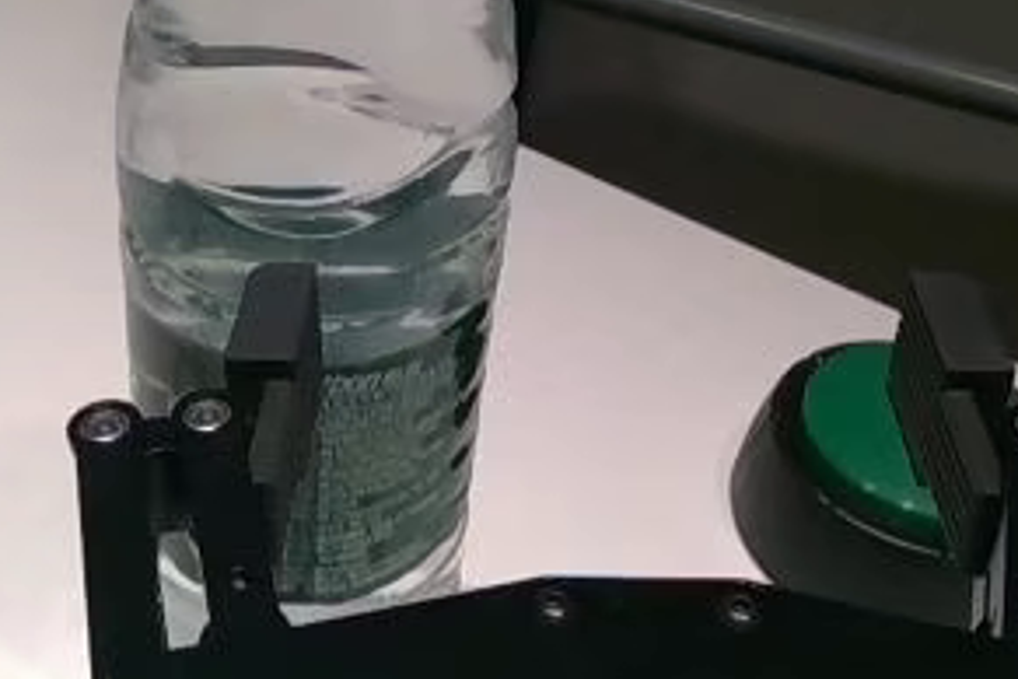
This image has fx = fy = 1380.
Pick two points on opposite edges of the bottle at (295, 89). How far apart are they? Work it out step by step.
Real span: about 5.5 cm
Edge pixels: (120, 89), (512, 89)
Span in pixels = 512 - 120 = 392 px
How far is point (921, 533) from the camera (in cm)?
30.2
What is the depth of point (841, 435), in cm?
32.2
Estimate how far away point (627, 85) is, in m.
0.94
